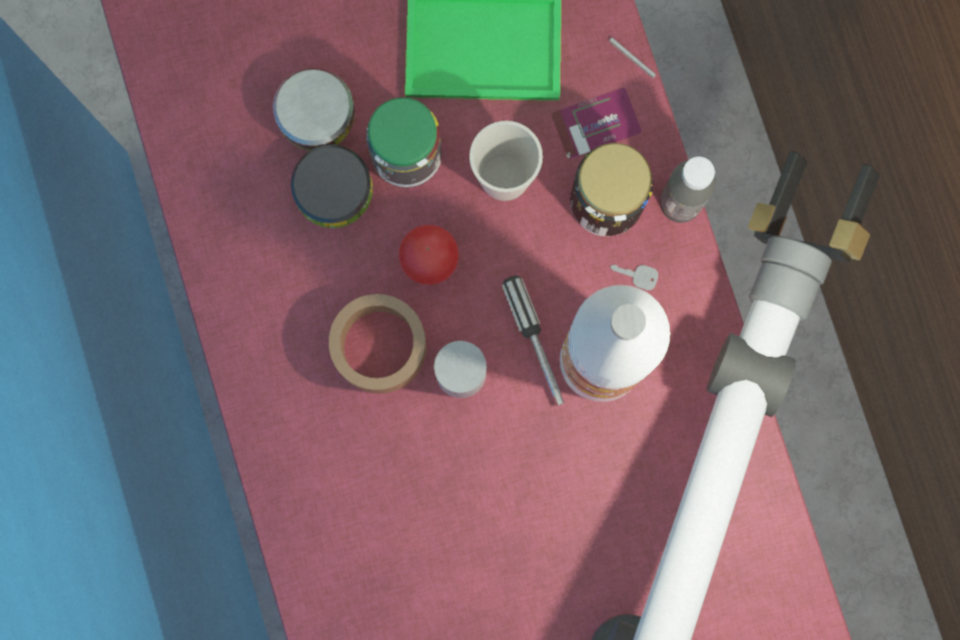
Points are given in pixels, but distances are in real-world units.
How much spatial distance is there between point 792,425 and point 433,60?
3.575 feet

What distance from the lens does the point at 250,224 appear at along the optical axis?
1661mm

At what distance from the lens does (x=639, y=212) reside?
5.176ft

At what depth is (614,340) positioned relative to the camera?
1.358 metres

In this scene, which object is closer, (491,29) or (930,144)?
(491,29)

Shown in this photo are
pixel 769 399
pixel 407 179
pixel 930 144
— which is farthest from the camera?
pixel 930 144

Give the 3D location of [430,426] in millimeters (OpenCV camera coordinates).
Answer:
(-52, 112, 1632)

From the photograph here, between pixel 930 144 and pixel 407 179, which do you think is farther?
pixel 930 144

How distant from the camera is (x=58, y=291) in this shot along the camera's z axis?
1.739 meters

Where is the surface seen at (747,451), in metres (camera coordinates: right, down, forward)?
(0.255, 0.125, 1.473)

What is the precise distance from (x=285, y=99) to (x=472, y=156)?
0.726 ft

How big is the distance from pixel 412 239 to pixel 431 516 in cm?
29.0

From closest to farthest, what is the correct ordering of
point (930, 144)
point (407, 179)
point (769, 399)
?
point (769, 399), point (407, 179), point (930, 144)

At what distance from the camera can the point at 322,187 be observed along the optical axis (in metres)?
1.630

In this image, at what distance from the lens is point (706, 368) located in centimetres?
164.0

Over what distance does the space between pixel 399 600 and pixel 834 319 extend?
1.150 m

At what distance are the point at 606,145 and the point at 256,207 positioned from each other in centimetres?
38.6

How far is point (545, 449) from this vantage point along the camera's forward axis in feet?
5.342

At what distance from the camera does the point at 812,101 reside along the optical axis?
2257 millimetres

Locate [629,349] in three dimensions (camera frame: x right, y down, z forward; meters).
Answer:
(0.132, 0.026, 1.364)

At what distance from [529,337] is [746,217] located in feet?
3.320

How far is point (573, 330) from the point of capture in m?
1.410
